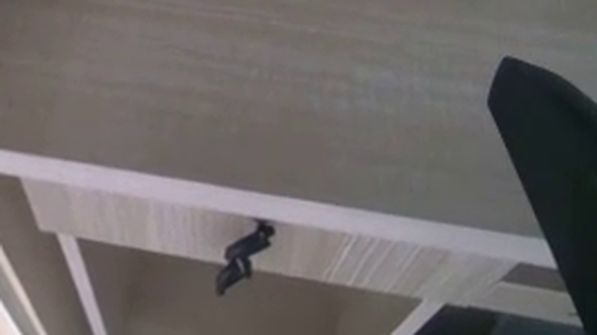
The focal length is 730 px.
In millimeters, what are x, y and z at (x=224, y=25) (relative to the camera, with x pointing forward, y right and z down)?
(384, -39, -74)

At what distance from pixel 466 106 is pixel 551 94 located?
10.41 inches

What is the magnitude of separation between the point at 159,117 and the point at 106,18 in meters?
0.07

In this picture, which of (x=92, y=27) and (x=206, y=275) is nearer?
(x=92, y=27)

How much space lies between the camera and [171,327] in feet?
2.76

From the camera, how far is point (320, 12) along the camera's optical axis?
39.8cm

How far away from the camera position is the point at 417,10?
40.9cm

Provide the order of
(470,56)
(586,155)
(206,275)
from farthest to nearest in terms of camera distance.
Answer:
(206,275), (470,56), (586,155)

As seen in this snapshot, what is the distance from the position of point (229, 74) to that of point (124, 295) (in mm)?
483

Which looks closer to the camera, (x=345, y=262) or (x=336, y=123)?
(x=336, y=123)

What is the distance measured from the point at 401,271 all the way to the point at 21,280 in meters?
0.27

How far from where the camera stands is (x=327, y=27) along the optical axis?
394 millimetres

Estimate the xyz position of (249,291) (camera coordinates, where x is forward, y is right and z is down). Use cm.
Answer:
(87.2, -6.0, 14.4)

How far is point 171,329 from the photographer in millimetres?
839

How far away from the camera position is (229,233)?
1.340ft

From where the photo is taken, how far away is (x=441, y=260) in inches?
16.50

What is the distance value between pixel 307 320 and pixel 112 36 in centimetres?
56.8

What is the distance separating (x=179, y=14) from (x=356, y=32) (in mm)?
93

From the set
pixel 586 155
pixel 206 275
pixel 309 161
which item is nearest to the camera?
pixel 586 155

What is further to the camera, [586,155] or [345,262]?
[345,262]

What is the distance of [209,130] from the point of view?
0.35 m

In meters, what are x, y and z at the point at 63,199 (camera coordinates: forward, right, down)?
(0.397, -0.130, 0.019)

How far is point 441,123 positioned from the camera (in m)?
0.38
